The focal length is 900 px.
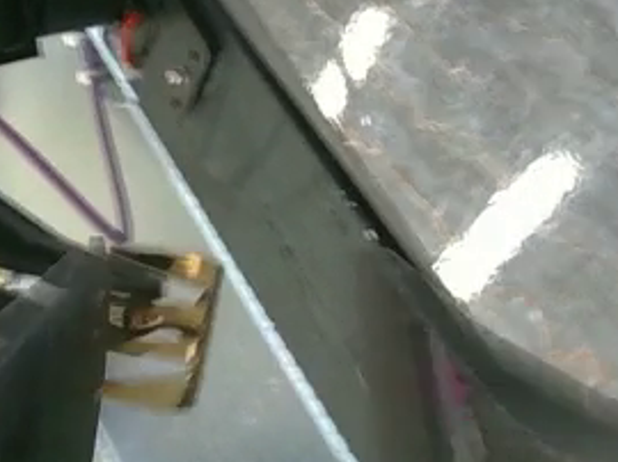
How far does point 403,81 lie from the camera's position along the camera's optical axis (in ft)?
1.222

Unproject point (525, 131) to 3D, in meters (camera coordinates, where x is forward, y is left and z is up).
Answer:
(0.331, -0.079, 0.037)

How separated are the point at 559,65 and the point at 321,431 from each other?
0.890 ft

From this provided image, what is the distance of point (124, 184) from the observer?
2.032ft

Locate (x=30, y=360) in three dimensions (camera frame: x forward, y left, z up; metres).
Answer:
(0.097, 0.030, -0.014)

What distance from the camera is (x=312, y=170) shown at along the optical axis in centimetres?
44.0

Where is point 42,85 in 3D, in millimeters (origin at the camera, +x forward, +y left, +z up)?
(693, 213, 116)

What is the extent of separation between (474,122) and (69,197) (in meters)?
0.437

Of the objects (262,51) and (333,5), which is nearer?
(333,5)

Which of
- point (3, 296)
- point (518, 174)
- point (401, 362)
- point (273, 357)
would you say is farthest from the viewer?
point (273, 357)

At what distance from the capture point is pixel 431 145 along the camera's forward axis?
371 mm

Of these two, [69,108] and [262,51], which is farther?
[69,108]

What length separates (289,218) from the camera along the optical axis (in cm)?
46.7

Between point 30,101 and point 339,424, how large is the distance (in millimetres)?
399

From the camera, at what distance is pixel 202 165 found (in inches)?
20.47

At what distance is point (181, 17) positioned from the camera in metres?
0.479

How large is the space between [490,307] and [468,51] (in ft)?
0.347

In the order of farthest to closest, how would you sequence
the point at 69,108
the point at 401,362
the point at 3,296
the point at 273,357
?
the point at 69,108 > the point at 273,357 > the point at 3,296 > the point at 401,362

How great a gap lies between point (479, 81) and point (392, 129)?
2.22 inches

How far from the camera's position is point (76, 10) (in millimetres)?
483

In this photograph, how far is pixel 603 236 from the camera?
32.0 cm

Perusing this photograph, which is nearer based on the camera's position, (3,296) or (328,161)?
(3,296)

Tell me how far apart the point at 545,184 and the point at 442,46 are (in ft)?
0.218
